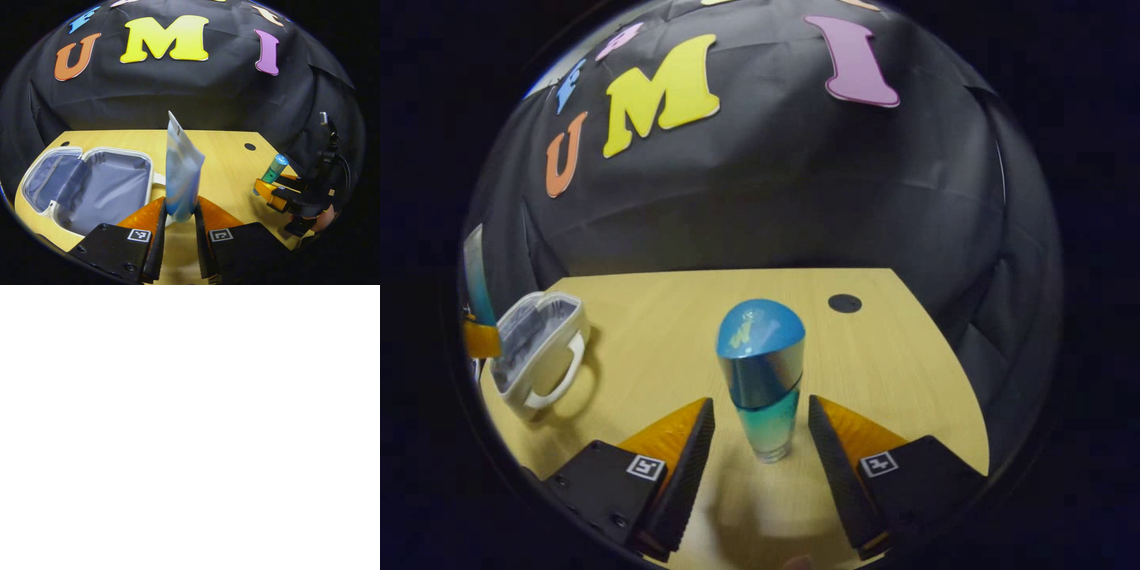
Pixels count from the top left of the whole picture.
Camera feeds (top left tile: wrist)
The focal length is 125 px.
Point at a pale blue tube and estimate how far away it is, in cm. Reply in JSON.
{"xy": [181, 166], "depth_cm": 9.1}
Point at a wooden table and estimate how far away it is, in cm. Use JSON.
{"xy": [223, 158], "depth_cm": 42.3}
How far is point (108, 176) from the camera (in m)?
0.29
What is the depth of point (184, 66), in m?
0.40
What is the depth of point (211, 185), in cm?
32.8
